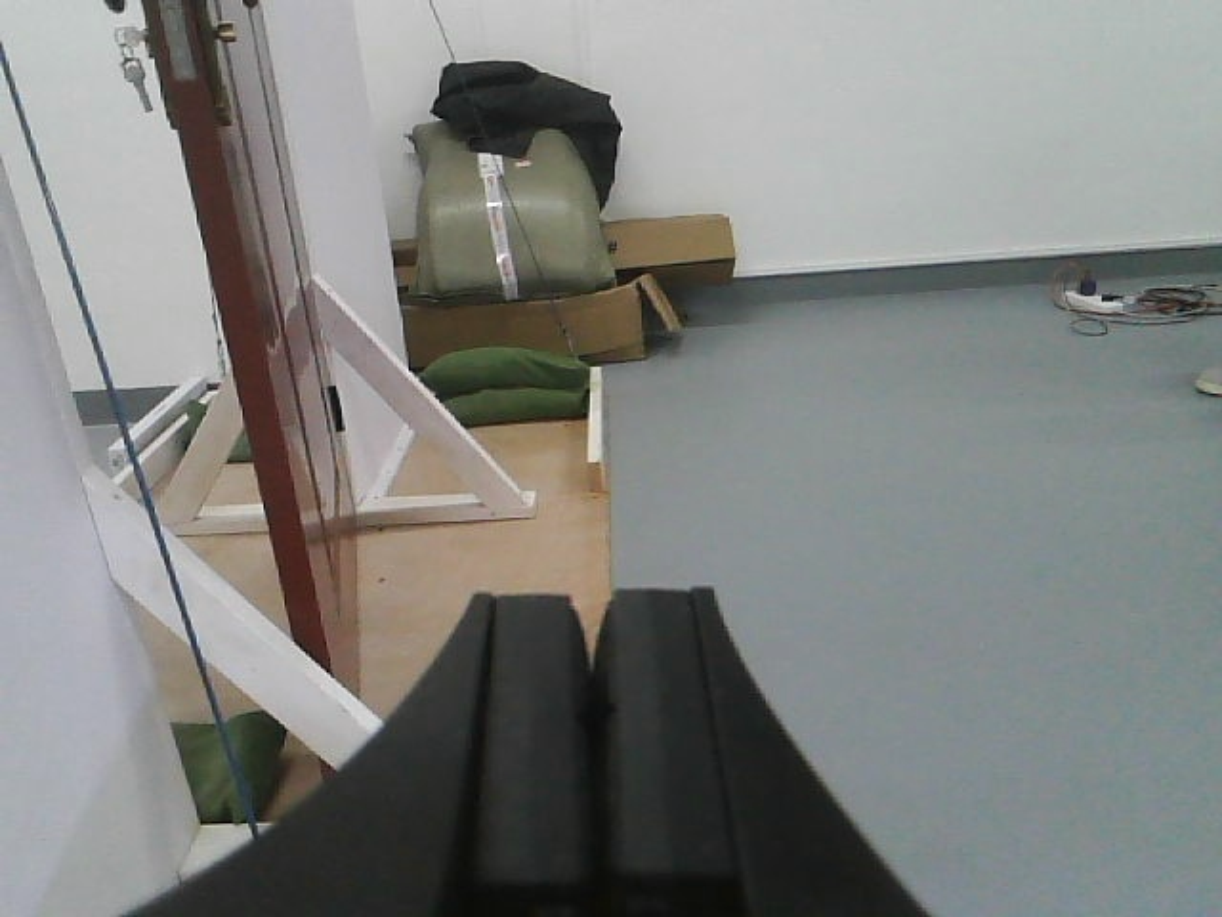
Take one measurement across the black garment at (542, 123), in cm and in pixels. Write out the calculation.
Actual size: about 60.4 cm
Edges: (441, 79), (616, 155)
Size in the image = sqrt((616 - 441)^2 + (155 - 79)^2) = 191 px
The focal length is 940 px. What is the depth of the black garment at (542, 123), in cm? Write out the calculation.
Distance = focal length * actual size / size in the image = 940 * 60.4 / 191 = 297.3 cm
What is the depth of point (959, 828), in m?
1.220
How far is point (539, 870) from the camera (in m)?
0.077
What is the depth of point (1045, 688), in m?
1.456
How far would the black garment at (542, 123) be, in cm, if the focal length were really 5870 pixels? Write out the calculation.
Distance = focal length * actual size / size in the image = 5870 * 60.4 / 191 = 1856.3 cm
